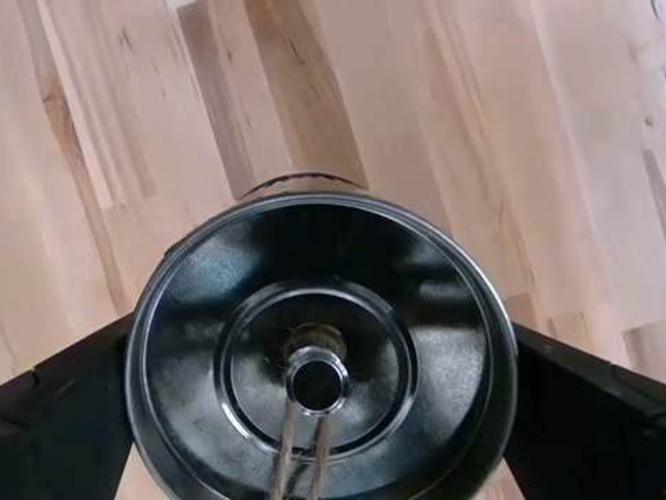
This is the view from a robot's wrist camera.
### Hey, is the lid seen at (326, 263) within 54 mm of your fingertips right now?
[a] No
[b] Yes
b

